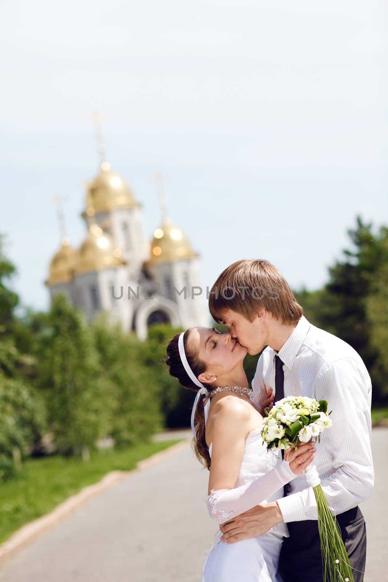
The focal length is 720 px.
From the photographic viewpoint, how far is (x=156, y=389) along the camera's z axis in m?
35.6

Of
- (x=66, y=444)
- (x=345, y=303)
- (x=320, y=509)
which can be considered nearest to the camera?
(x=320, y=509)

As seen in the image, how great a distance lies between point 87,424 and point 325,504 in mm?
23873

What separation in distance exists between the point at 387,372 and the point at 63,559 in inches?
1097

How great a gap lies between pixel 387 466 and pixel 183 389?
2468 cm

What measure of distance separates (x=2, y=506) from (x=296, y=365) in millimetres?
11260

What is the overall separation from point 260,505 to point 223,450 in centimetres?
30

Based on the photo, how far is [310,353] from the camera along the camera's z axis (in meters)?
3.30

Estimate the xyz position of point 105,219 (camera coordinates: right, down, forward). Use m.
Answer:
(-8.06, -6.52, 65.62)

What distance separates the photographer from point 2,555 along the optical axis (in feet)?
29.9

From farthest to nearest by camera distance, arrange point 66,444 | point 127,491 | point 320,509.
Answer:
point 66,444, point 127,491, point 320,509

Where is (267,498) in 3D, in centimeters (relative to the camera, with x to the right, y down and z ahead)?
(35, 97, 337)

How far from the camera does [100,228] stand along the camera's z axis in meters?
65.3

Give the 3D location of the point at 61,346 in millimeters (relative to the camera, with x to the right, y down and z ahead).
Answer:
(-4818, 2019, 26188)

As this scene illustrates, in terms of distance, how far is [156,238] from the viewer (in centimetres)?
6569

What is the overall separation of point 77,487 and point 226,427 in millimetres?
13192

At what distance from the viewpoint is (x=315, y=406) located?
2.97 metres

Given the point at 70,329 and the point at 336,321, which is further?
the point at 336,321

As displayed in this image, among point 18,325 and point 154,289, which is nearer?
point 18,325

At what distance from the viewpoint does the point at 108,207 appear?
2566 inches

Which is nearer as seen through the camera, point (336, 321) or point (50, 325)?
point (50, 325)

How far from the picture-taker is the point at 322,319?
47.4m

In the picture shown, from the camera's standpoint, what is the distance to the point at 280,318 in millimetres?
3381
